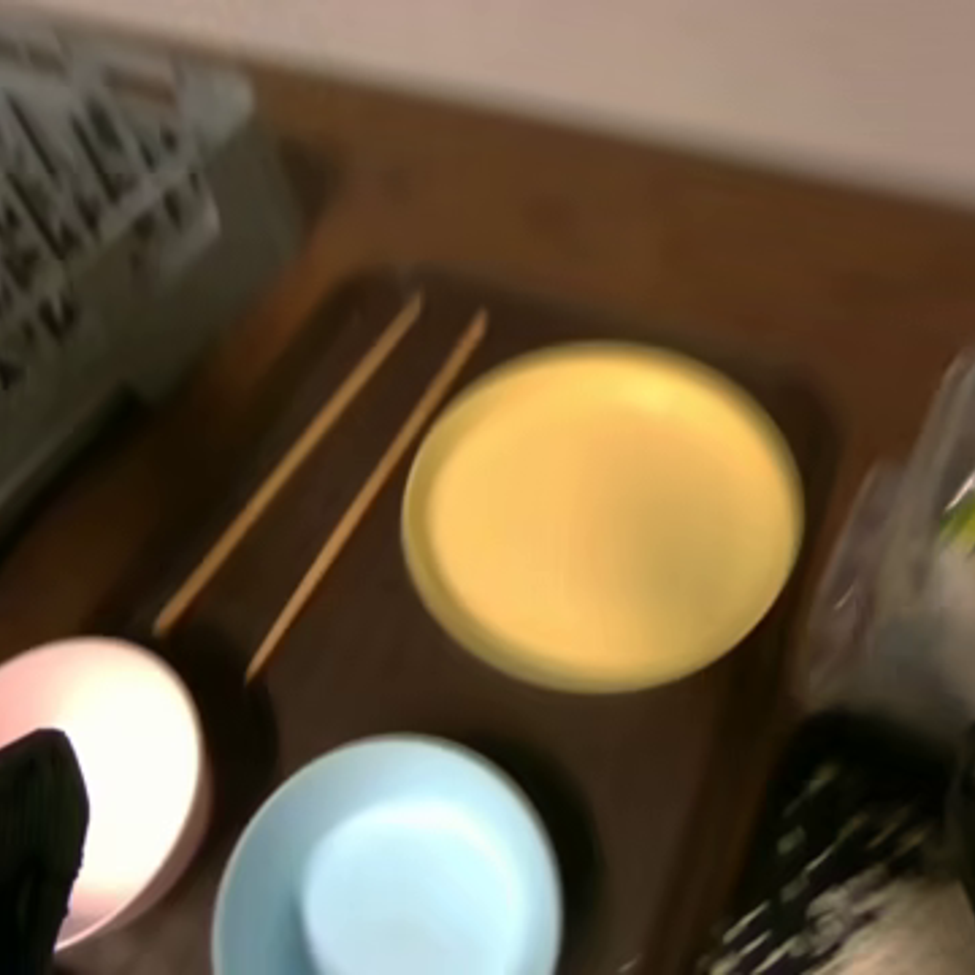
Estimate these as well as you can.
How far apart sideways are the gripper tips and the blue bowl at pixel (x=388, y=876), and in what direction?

left 0.044 m

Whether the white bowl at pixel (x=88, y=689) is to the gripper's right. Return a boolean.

false

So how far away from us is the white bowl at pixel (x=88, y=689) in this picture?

0.371 m

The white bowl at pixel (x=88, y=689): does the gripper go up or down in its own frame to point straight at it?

down

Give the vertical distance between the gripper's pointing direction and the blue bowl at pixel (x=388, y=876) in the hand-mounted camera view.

down 0.208 m

